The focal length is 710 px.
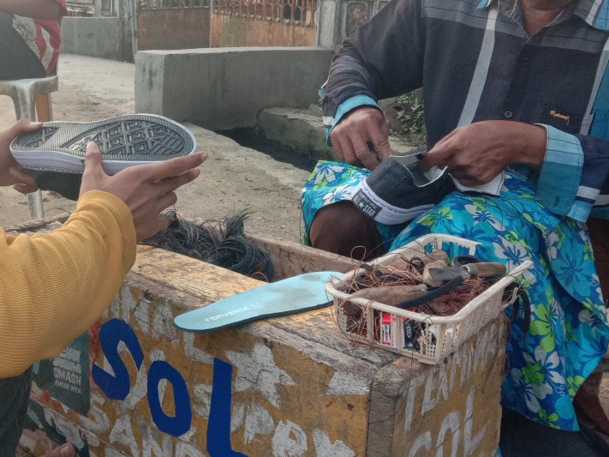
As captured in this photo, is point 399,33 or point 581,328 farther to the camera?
point 399,33

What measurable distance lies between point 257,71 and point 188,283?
15.6ft

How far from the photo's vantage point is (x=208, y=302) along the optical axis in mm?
1546

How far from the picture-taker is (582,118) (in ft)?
6.23

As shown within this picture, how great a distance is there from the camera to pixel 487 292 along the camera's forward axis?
4.47 feet

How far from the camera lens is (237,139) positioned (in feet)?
20.7

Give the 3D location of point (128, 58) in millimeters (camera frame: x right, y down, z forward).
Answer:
(-2525, -2439, 10187)

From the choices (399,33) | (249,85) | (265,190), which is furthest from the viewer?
(249,85)

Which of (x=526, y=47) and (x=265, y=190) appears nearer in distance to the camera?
(x=526, y=47)

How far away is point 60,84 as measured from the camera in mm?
7371

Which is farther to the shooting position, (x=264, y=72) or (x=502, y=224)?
(x=264, y=72)

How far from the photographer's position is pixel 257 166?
4863 millimetres

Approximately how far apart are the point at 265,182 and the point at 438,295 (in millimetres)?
3353

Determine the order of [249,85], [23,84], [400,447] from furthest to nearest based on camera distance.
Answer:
[249,85] > [23,84] > [400,447]

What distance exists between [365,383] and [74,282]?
1.73ft

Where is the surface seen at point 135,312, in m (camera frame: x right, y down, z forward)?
(-0.39, 0.19, 1.63)

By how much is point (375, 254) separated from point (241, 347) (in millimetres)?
737

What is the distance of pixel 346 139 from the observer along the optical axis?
210 centimetres

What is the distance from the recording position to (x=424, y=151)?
2.00 m

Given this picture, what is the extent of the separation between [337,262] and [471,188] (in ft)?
1.34

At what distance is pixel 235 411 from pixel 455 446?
47 cm

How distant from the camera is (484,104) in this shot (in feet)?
6.68

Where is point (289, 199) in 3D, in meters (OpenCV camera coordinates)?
(-0.09, -0.18, 4.35)
